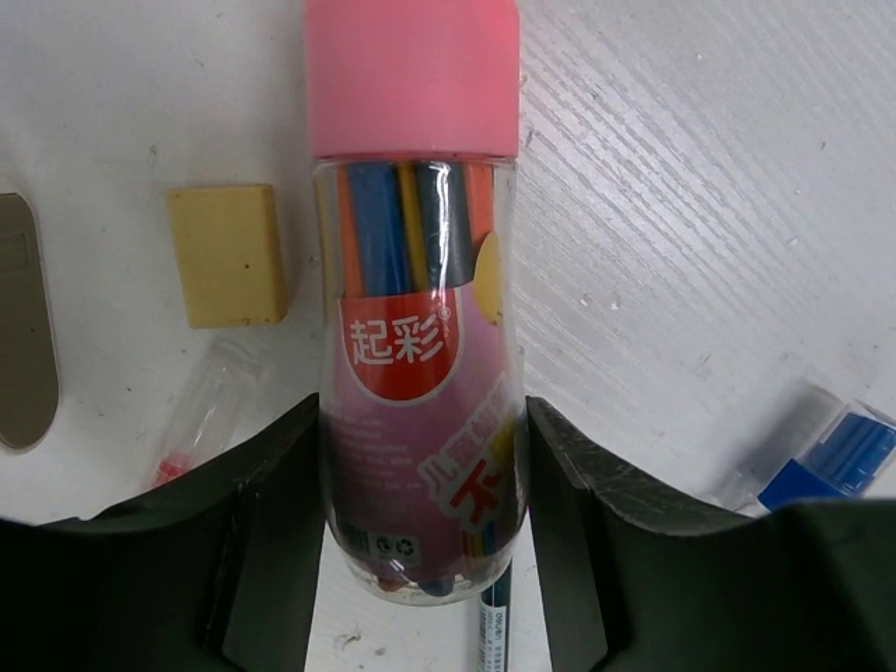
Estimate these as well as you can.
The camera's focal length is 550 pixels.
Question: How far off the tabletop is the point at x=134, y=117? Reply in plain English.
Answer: It's 0.000 m up.

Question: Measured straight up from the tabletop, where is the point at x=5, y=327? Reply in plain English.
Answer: It's 0.017 m up.

